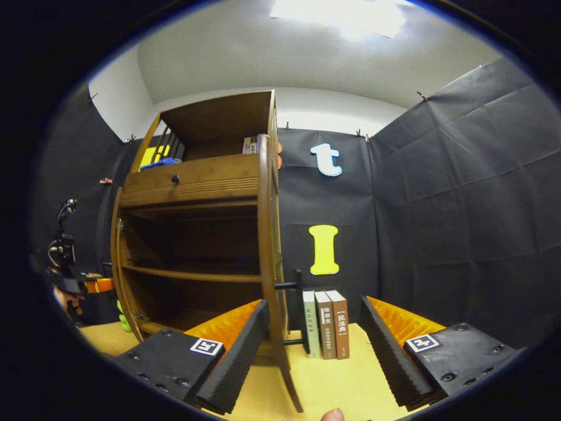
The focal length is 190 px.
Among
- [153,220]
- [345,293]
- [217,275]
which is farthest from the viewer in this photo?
[345,293]

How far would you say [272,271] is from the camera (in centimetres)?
17.2

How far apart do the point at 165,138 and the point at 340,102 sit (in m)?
1.96

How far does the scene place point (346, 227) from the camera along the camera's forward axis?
3.455 feet

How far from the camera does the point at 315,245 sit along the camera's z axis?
1030mm

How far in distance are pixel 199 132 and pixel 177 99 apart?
1.87 meters

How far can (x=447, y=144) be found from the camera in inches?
21.60

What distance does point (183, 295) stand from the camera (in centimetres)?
74.0

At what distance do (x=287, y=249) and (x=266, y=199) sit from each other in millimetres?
884

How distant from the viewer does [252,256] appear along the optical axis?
757mm

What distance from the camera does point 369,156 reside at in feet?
3.98

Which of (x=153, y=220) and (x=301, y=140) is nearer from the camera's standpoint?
(x=153, y=220)

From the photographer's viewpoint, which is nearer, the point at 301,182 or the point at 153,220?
the point at 153,220

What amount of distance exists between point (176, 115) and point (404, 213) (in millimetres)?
1331

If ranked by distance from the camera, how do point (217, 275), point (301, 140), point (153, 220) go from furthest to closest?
1. point (301, 140)
2. point (153, 220)
3. point (217, 275)

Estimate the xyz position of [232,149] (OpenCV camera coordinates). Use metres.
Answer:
(-0.275, -0.382, 0.971)

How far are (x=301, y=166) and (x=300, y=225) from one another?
441mm

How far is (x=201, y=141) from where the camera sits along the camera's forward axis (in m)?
0.98

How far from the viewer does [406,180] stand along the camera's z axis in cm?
84.1

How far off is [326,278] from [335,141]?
1.08 metres

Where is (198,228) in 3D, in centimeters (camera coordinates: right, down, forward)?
(-37.8, 8.8, 79.2)

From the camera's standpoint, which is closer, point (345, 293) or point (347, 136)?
point (345, 293)

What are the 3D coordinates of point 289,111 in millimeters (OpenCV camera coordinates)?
(52, -1170, 1710)
